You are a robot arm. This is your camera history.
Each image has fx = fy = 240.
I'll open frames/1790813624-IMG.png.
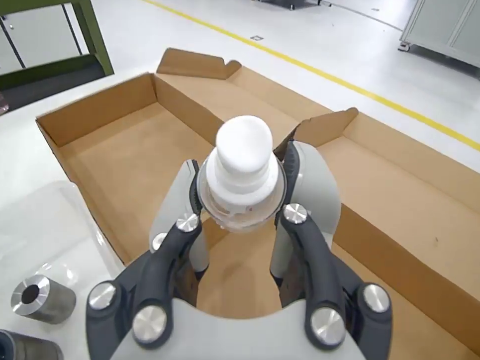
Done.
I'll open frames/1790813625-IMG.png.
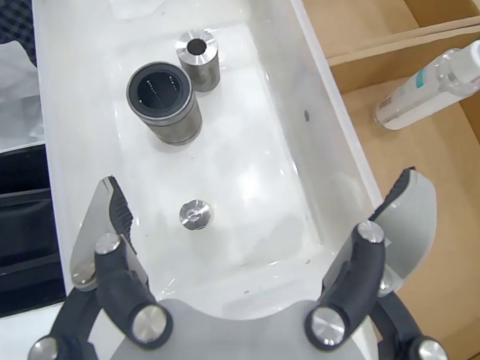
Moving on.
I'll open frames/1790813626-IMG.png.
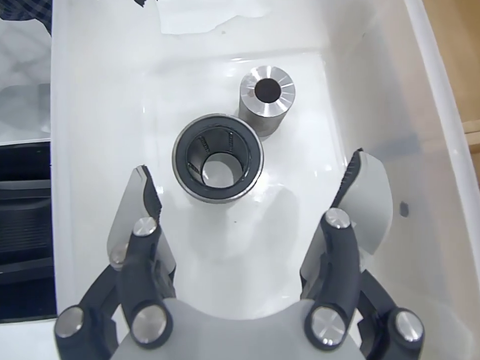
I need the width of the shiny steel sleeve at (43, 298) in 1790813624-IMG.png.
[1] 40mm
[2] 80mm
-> [1]
